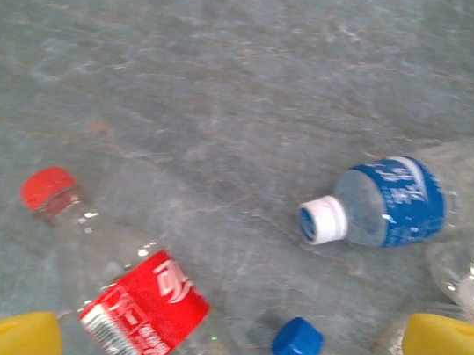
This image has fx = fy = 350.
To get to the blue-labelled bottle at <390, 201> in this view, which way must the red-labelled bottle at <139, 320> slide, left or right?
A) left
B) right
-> B) right
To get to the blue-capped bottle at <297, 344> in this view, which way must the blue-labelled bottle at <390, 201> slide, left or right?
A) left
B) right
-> A) left
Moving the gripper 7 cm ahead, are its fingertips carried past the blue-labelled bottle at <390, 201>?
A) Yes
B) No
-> B) No
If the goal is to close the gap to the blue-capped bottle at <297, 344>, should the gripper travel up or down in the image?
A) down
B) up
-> A) down
